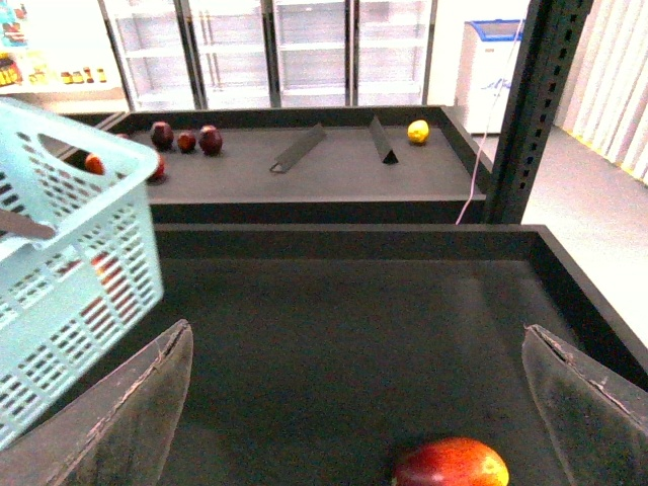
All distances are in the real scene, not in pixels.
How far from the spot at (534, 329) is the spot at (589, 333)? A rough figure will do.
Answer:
Straight-line distance, the spot at (589, 333) to the spot at (534, 329): 24 inches.
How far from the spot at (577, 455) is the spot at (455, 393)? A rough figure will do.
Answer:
Straight-line distance, the spot at (455, 393) to the spot at (577, 455): 20 inches.
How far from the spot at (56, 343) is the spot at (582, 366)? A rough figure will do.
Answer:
Straight-line distance, the spot at (582, 366) to the spot at (56, 343): 17 inches.
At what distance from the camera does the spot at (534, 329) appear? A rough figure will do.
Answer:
The spot at (534, 329) appears at a camera distance of 4 inches.
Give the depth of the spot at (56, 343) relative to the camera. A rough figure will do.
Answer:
In this image, the depth of the spot at (56, 343) is roughly 15 inches.
